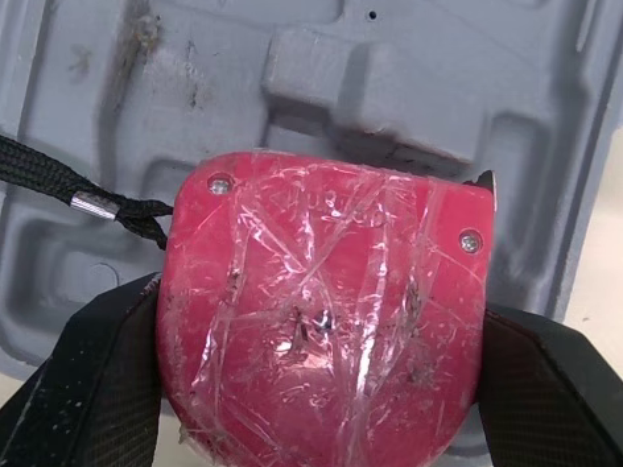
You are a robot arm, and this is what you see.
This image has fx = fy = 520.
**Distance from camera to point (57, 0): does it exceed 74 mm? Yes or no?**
Yes.

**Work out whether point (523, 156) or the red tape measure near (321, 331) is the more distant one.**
Point (523, 156).

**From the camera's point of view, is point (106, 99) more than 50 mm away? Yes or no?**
Yes.

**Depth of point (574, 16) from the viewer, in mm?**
121 mm.

